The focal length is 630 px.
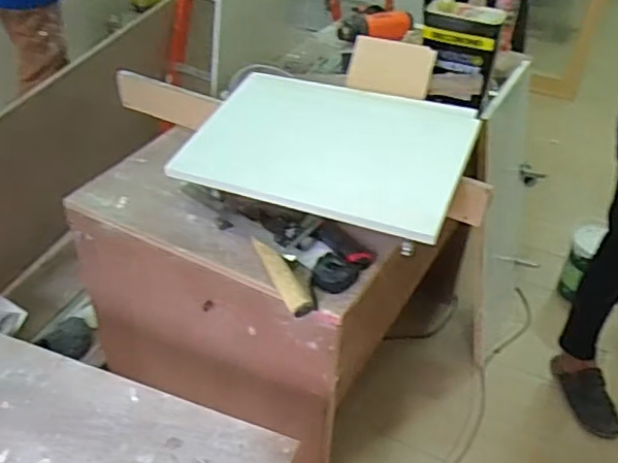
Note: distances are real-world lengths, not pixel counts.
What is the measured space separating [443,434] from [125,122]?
1.412 meters

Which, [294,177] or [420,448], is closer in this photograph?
[294,177]

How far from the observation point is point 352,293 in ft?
3.401

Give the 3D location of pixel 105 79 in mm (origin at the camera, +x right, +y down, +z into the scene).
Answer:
(-638, -476, 1997)

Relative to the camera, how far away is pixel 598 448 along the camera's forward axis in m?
1.725

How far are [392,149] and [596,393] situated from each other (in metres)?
1.052

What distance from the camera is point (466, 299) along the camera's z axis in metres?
1.978

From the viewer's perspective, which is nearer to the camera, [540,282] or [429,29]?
[429,29]

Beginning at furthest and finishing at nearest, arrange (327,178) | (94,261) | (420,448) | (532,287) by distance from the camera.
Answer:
(532,287)
(420,448)
(94,261)
(327,178)

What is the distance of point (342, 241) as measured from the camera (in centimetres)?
112.6

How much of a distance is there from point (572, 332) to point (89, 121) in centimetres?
156.8

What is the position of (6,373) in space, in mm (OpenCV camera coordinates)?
(-500, 236, 1039)

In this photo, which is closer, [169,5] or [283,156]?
[283,156]

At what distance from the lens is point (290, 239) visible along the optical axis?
3.579ft

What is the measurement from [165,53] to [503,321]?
144.4cm

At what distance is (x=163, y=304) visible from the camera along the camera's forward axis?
1.242m

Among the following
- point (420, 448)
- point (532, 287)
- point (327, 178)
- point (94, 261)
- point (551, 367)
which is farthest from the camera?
point (532, 287)

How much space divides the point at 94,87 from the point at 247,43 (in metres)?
0.669

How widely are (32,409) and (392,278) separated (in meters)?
0.640

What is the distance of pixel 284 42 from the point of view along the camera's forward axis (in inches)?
68.61

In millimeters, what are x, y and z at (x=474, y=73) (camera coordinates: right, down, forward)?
(357, -341, 1376)

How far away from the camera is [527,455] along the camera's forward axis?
170.1 centimetres

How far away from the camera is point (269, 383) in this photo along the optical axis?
1.231 meters
